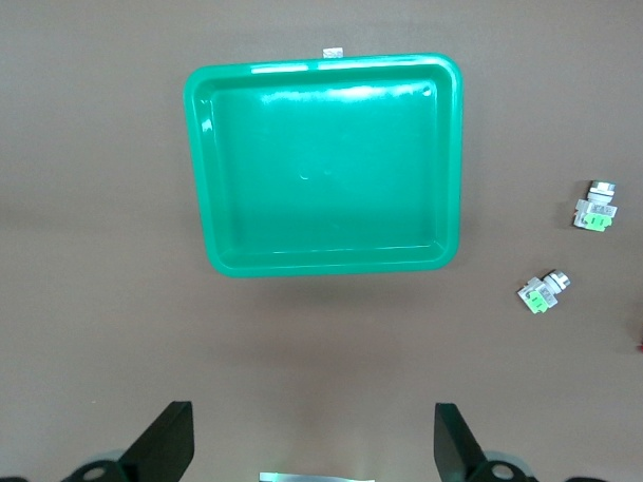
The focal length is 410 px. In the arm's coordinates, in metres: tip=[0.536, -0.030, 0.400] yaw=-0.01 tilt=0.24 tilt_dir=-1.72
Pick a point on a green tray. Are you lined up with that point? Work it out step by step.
Green tray: pixel (327, 158)
Going straight down, the gripper lands at: (342, 207)
Offset right in the image ≈ -0.018 m
Offset up in the image ≈ 0.065 m
Image right, in the arm's axes = (cos(yaw), sin(yaw)) = (cos(-0.01), sin(-0.01)) = (1.000, -0.010)
Image up, in the arm's axes = (-sin(yaw), cos(yaw)) = (0.010, 1.000)
Move = offset right * image right + offset up * image up = -0.018 * (1.000, -0.010) + 0.065 * (0.010, 1.000) = (-0.017, 0.065) m
New position = tip + move = (0.536, -0.030) + (-0.017, 0.065) = (0.519, 0.035) m
Distance to move = sqrt((-0.017)^2 + 0.065^2) = 0.067 m
Lined up (within 0.02 m)? 0.067 >= 0.02, so no
